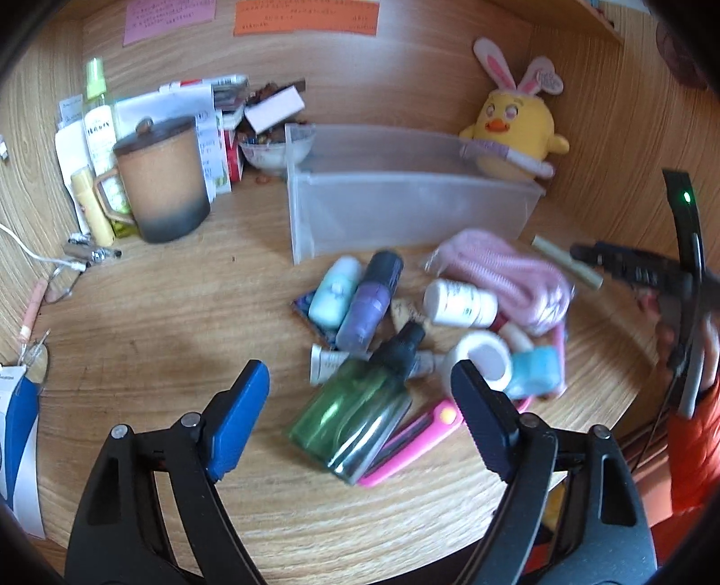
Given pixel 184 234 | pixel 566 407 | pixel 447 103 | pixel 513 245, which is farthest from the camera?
pixel 447 103

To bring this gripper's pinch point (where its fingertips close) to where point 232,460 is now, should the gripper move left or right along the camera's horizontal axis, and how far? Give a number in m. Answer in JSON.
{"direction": "left", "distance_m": 0.039}

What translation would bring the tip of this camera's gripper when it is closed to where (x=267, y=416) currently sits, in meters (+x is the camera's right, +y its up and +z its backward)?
(-0.052, -0.036, -0.008)

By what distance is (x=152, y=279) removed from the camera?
0.646ft

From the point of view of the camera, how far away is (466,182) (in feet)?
0.675

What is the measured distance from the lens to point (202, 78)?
10.15 inches

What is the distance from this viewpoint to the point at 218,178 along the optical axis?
288mm

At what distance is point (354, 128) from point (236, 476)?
0.347 meters

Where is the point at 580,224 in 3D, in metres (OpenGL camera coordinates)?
(0.380, 0.115, -0.355)

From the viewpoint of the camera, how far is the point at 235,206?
28.3 cm

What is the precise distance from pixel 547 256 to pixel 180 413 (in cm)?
38.2

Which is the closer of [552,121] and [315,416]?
[315,416]

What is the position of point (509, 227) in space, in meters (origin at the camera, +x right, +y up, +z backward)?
(0.162, 0.070, -0.264)

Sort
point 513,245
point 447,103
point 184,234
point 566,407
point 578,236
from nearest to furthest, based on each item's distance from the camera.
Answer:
point 566,407 → point 184,234 → point 513,245 → point 578,236 → point 447,103

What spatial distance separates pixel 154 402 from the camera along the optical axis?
12.9 centimetres

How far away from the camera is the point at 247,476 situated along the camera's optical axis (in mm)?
112

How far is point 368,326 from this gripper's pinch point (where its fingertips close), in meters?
0.031

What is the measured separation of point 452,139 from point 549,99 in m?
0.262

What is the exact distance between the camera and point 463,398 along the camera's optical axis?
0.295ft

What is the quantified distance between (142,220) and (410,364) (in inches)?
10.55

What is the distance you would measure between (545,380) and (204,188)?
33.4 centimetres

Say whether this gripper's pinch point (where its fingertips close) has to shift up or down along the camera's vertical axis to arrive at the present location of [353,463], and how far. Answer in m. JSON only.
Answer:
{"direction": "down", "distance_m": 0.038}

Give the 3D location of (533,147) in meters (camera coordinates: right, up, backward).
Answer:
(0.268, 0.222, -0.322)

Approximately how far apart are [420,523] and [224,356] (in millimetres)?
153

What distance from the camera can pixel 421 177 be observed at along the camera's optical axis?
0.195m

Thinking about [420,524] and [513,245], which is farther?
[513,245]

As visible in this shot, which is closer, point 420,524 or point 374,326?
point 420,524
